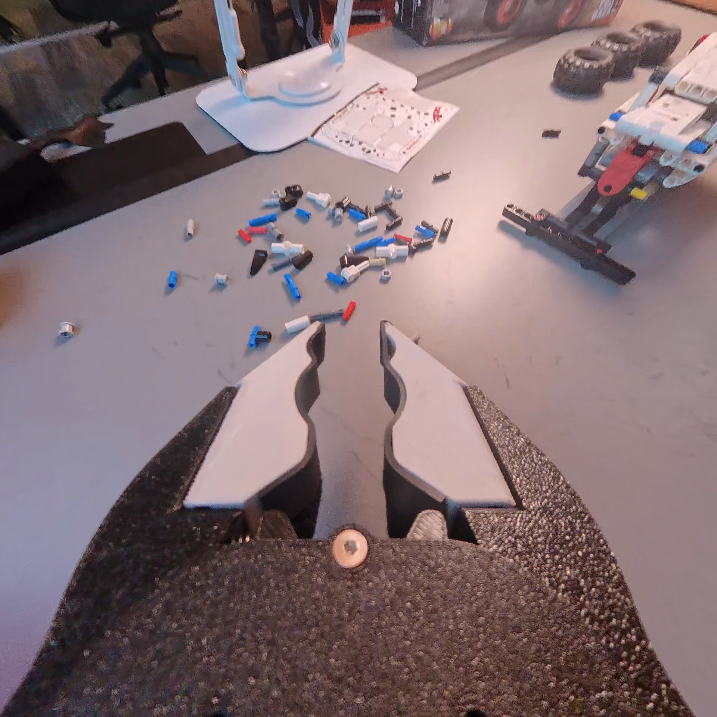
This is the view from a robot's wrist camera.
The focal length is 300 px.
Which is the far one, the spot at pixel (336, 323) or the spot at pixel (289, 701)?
the spot at pixel (336, 323)
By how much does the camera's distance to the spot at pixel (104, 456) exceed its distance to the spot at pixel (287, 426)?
0.090 m
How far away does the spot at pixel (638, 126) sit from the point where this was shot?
0.181 m
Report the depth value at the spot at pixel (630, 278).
0.203 m
